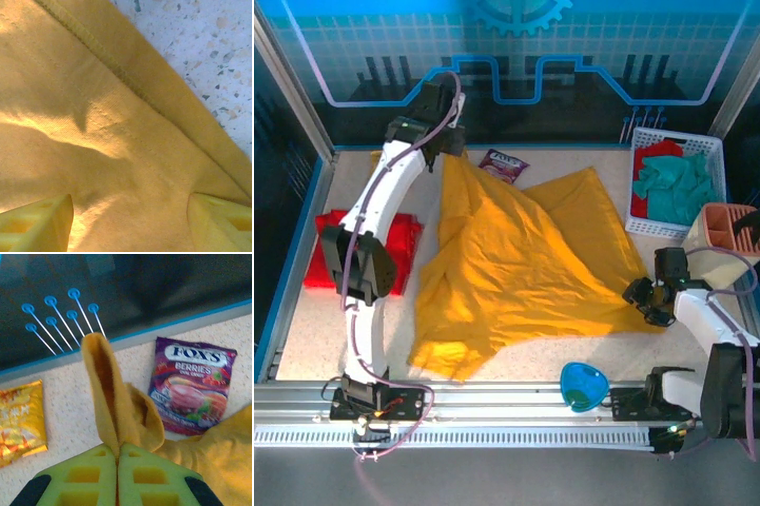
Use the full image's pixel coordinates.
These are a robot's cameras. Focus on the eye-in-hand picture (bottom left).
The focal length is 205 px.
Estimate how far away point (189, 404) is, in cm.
30.7
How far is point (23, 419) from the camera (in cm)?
34.7
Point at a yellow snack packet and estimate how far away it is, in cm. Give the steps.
Pixel: (12, 424)
Edge pixels: (8, 389), (14, 461)
Span in the image = √((14 - 8)² + (461 - 389)²) = 72 px
Real span ≈ 12.8 cm
Distance = focal length × real span / span in the image = 205 × 12.8 / 72 = 36.4 cm
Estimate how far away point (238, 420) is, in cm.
30.8
